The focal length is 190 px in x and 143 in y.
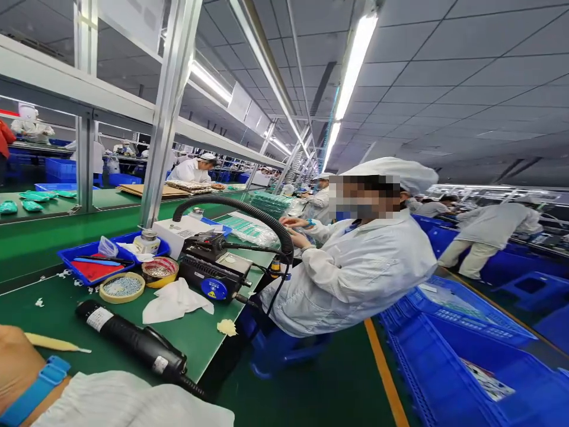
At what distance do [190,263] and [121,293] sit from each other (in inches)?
6.22

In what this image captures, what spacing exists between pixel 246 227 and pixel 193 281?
1.645ft

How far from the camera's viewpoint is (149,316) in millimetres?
273

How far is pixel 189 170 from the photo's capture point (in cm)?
166.2

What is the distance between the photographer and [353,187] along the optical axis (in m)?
1.300

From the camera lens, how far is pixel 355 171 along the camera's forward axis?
2.413 ft

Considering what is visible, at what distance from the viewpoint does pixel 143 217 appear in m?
0.435

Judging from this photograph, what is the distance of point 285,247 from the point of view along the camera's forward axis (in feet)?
1.617

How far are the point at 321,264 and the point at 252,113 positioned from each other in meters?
1.605

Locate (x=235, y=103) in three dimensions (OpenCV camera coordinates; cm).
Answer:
(-31.9, -100.4, 124.9)

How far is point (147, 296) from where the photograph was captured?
30.8 centimetres

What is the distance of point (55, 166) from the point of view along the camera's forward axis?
1664 millimetres

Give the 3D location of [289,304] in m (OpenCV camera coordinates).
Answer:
(0.007, 0.496, 0.851)

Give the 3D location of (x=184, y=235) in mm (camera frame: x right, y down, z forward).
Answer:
(-259, 82, 456)

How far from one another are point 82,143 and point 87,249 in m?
0.468

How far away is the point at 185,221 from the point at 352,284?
0.575 m

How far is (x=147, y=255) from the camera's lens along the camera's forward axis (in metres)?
0.359
